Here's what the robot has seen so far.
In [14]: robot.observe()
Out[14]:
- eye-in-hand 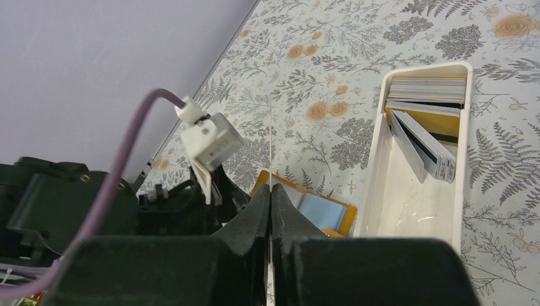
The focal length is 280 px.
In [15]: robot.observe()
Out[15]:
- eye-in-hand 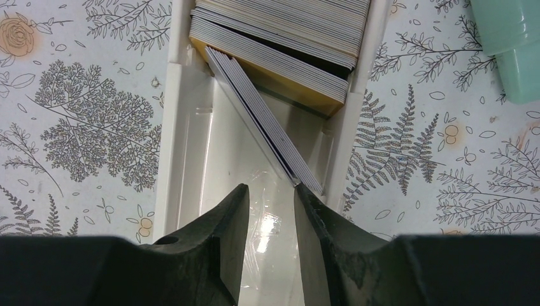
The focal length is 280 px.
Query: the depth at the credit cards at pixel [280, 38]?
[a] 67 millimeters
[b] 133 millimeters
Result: b
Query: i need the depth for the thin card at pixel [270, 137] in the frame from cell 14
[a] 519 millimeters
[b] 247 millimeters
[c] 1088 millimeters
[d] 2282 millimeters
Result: a
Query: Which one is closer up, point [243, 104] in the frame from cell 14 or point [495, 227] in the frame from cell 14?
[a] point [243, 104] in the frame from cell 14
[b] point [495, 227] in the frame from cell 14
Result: b
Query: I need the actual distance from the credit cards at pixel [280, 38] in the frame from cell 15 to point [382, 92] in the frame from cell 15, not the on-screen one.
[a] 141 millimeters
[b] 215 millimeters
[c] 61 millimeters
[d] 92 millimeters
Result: d
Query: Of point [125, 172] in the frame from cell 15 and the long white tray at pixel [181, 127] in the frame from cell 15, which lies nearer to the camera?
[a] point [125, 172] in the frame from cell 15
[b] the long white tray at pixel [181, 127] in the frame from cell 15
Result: b
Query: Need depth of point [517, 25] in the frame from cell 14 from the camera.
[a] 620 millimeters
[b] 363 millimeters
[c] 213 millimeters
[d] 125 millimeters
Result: b
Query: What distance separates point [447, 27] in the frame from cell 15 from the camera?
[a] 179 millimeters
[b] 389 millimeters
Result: a
